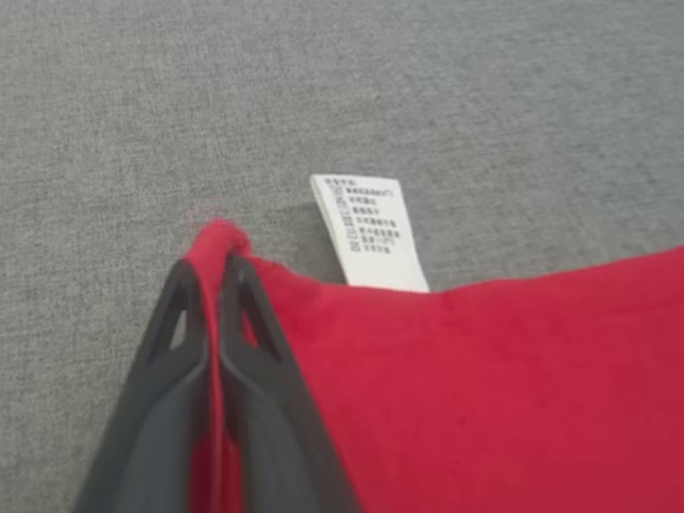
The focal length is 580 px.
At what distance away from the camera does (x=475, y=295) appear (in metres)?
0.147

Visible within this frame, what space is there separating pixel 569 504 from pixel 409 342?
0.043 metres

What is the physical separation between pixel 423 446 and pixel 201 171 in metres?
0.090

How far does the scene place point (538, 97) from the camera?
195mm

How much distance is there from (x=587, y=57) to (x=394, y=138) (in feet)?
0.273

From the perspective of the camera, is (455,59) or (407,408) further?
(455,59)

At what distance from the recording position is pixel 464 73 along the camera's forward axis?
7.75 inches

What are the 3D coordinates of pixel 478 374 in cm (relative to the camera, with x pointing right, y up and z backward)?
(2.9, -2.6, -13.5)

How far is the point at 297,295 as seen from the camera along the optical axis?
13.2 cm

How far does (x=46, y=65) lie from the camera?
0.176m

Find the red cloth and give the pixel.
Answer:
(214, 248)

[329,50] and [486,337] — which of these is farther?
[329,50]

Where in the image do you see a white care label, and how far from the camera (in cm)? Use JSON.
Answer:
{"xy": [370, 232], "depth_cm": 14.5}

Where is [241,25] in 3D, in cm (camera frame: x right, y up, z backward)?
(-3.5, 8.3, -20.0)

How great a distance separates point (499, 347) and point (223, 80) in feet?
0.371

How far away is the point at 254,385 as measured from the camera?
0.077 m

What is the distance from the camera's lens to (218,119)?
170 millimetres

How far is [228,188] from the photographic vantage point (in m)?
0.156

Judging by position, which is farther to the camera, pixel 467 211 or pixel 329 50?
pixel 329 50
